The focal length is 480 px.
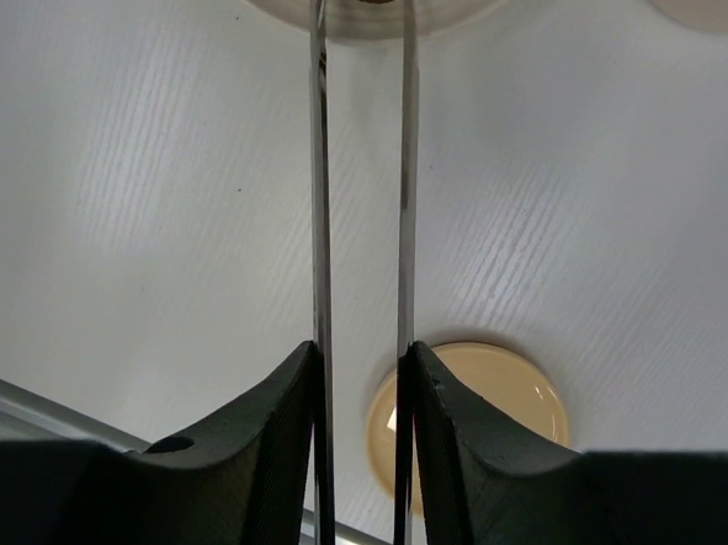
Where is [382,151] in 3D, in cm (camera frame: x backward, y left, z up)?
(-24.7, -0.9, 6.1)

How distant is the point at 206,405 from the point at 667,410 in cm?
27.4

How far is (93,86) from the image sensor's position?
250mm

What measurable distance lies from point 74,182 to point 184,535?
26.9 centimetres

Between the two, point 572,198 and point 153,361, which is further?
point 153,361

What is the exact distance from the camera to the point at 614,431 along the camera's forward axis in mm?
278

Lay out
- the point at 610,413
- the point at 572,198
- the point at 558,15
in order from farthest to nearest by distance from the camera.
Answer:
1. the point at 610,413
2. the point at 572,198
3. the point at 558,15

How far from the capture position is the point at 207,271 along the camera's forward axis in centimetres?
27.2

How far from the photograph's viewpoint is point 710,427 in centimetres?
27.3

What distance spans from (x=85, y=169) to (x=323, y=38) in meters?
0.146

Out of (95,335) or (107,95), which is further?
(95,335)

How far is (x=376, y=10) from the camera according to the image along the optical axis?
22.1 cm

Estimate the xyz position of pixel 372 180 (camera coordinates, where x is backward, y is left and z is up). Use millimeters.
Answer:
(-251, -5, 48)

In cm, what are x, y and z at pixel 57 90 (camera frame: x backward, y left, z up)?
(-25.2, 15.8, 9.4)

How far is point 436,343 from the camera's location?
27.2 cm

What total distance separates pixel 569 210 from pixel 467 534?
219 millimetres

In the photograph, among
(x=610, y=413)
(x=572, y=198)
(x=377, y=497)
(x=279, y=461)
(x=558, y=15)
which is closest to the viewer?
(x=279, y=461)

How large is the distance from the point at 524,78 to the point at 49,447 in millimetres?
246

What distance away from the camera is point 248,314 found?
277mm

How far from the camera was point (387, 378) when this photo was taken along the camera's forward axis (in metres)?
0.275

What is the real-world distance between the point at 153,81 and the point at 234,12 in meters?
0.054

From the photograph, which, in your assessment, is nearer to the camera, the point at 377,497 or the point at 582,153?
the point at 582,153

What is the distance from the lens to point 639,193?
0.242 metres
